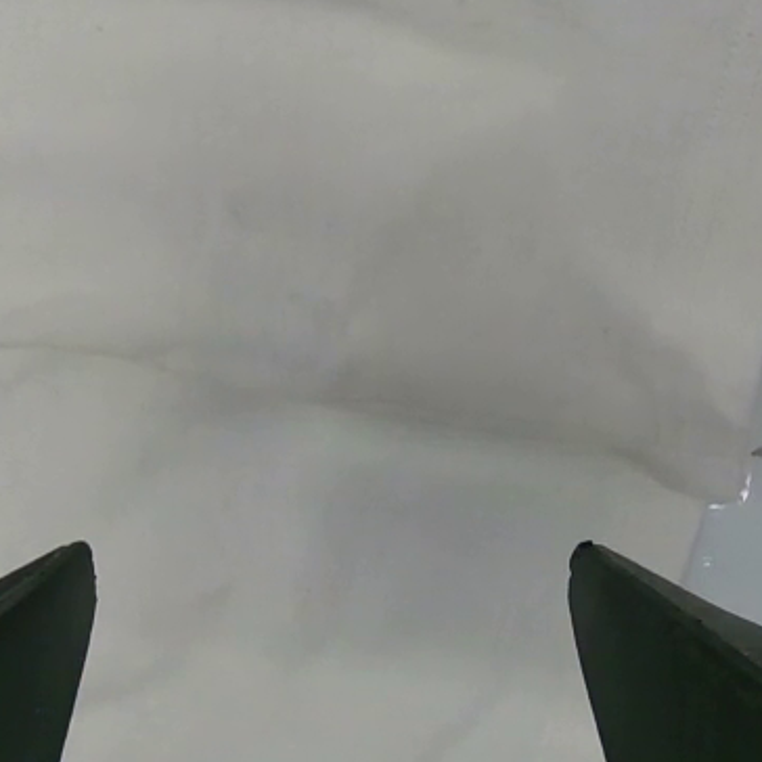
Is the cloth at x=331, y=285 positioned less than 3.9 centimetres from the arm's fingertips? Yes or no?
no
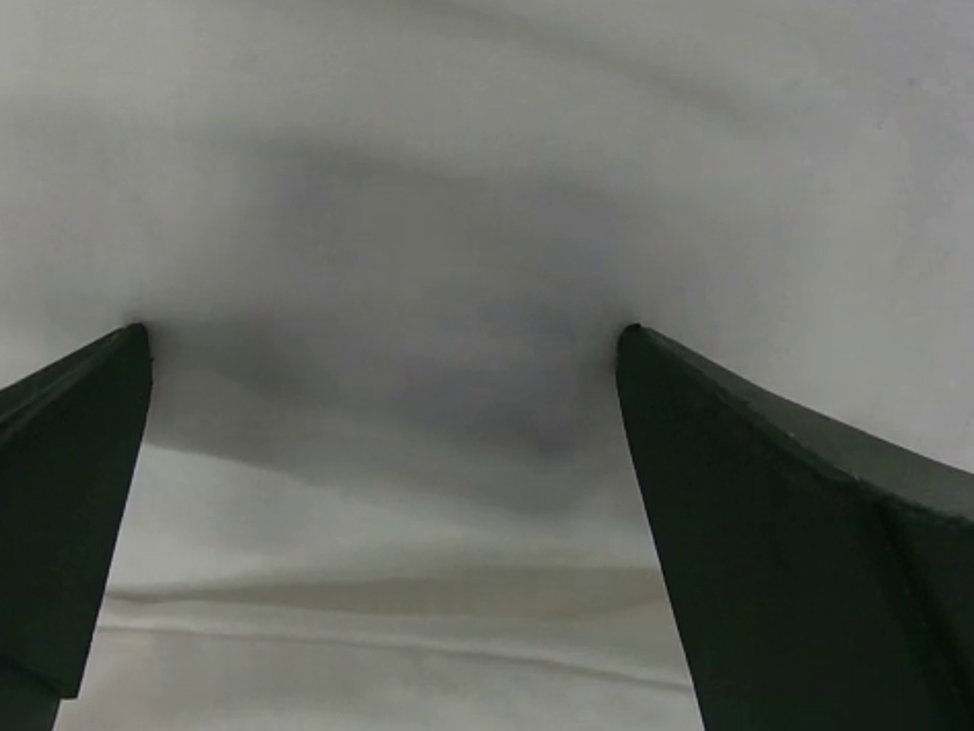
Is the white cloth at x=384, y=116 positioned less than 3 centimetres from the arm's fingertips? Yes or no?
no
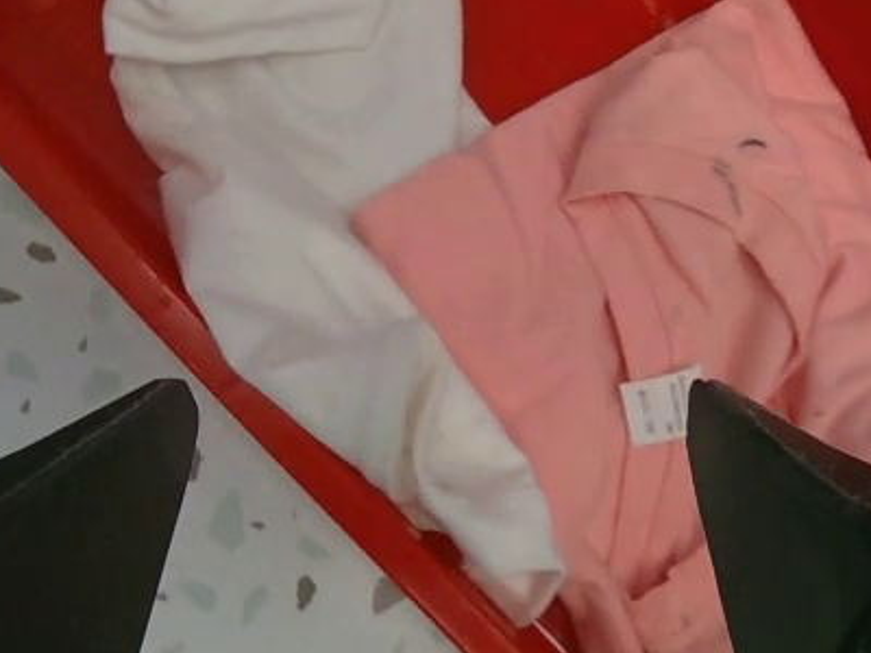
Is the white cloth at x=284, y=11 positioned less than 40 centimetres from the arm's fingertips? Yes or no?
yes
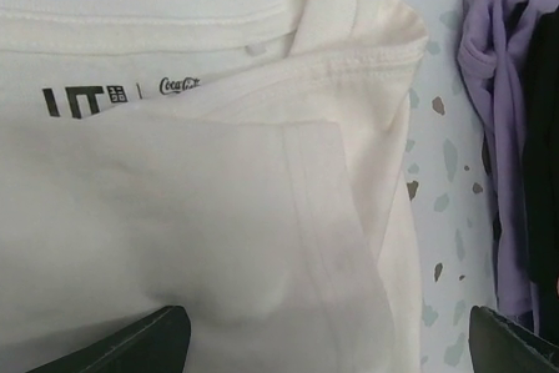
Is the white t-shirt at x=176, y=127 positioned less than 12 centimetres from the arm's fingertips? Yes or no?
yes
